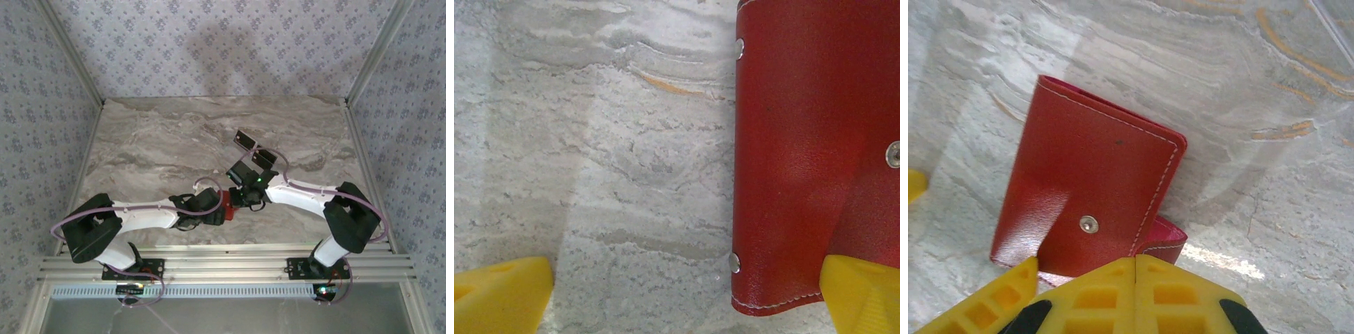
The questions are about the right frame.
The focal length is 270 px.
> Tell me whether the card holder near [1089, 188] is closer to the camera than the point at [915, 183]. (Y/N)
Y.
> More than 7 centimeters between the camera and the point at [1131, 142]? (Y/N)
Y.
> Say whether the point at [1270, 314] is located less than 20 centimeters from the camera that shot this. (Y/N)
Y.
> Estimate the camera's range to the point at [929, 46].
The camera is 15.2 centimeters from the point at [929, 46].
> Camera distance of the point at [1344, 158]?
Around 10.9 centimeters.
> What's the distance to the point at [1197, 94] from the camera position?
It's about 11.9 centimeters away.
